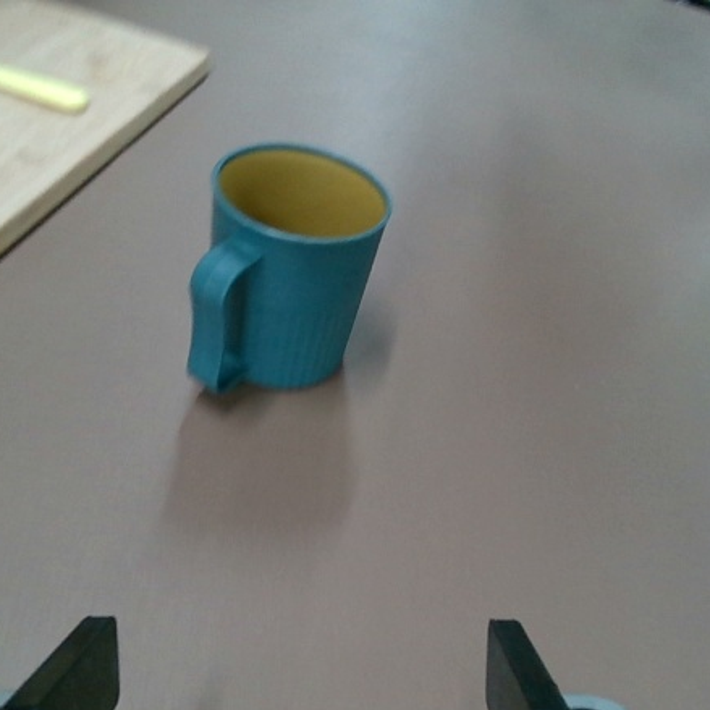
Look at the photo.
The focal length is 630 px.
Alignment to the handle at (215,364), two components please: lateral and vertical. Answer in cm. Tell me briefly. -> Adjust 4.7 cm left and 6.5 cm up.
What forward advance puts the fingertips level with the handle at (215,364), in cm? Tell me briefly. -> About 11.9 cm along the axis.
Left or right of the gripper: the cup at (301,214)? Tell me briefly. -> Easy: left.
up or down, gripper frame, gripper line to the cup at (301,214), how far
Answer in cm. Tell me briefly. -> Go 14.0 cm up.
